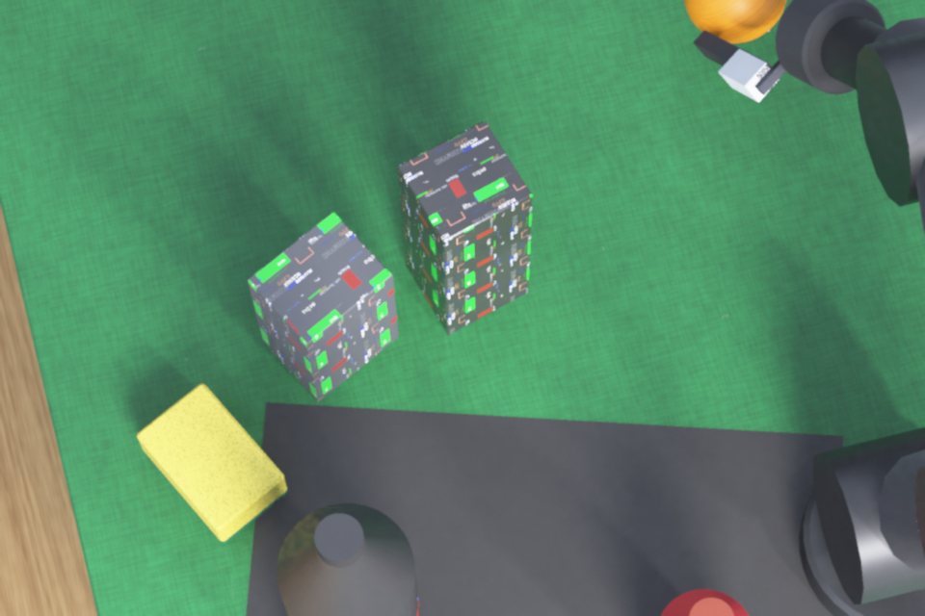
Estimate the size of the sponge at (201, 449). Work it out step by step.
Real size: about 10.2 cm
Endpoints: (168, 410), (258, 516)
Apparent size = sqrt((258 - 168)^2 + (516 - 410)^2) = 139 px
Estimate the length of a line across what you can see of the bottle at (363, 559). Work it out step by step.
Real size: about 8.6 cm
Endpoints: (277, 559), (413, 559)
Apparent size = 413 - 277 = 136 px
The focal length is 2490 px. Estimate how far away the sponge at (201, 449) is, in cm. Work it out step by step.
Distance from the camera = focal length * real size / apparent size = 2490 * 10.2 / 139 = 182.7 cm
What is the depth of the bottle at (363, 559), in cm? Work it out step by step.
Distance from the camera = focal length * real size / apparent size = 2490 * 8.6 / 136 = 157.5 cm
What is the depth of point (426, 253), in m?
1.797
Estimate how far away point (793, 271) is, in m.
1.904
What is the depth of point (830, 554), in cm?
177.2
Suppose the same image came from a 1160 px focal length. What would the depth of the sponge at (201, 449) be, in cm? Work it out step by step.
Distance from the camera = focal length * real size / apparent size = 1160 * 10.2 / 139 = 85.1 cm
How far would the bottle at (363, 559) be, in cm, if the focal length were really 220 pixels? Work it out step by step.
Distance from the camera = focal length * real size / apparent size = 220 * 8.6 / 136 = 13.9 cm
